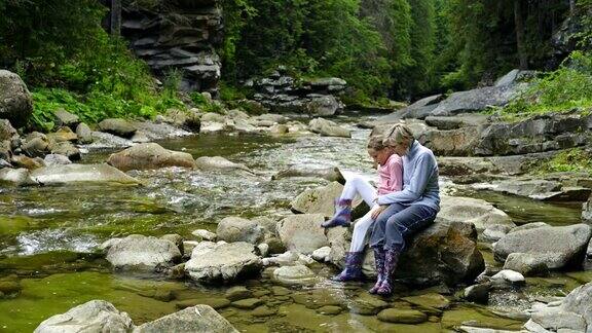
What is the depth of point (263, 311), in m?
4.63
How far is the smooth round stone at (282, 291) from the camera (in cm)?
513.9
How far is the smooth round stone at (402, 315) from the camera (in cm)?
448.0
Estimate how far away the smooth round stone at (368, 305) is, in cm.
476.2
